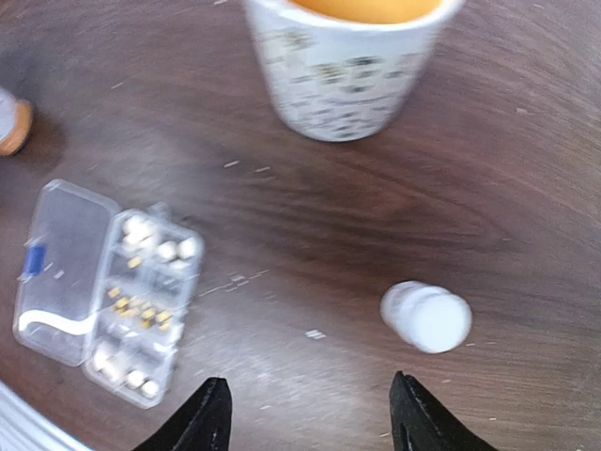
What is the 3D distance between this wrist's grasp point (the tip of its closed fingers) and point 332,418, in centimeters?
12.8

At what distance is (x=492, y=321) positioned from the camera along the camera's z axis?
0.635 feet

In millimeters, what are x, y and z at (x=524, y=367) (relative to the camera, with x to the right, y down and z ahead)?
(171, 112, 189)

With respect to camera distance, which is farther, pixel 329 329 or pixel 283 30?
pixel 329 329

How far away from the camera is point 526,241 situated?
19.8 cm

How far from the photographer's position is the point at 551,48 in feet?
0.70

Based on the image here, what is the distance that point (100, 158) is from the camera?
211mm

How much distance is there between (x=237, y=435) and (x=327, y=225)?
0.16 metres

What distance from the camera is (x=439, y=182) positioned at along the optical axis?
0.20 m

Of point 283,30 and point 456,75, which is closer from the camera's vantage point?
point 283,30

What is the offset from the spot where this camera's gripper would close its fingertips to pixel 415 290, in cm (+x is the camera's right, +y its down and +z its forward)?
(5.8, -1.8, 7.0)

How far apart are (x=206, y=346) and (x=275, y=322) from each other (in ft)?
0.17

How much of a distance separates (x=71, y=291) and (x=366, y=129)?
0.25 metres

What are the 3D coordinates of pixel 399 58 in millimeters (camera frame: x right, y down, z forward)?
(37, -64, 109)

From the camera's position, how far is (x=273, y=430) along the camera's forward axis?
0.19 metres

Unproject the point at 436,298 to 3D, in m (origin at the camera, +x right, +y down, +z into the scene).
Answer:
(0.063, 0.036, 0.142)

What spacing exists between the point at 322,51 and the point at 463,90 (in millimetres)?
159

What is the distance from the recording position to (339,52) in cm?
10.3

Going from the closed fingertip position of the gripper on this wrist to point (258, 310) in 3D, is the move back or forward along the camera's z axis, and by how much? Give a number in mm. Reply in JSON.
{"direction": "forward", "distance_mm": 107}

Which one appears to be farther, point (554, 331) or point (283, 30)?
point (554, 331)

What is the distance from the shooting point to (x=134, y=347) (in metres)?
0.19

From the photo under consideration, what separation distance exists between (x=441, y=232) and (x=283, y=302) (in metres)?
0.11

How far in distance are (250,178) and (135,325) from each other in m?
0.13

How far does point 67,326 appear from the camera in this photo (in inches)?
7.88

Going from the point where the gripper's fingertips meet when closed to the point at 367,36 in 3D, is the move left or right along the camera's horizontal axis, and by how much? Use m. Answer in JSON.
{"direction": "right", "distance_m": 0.019}
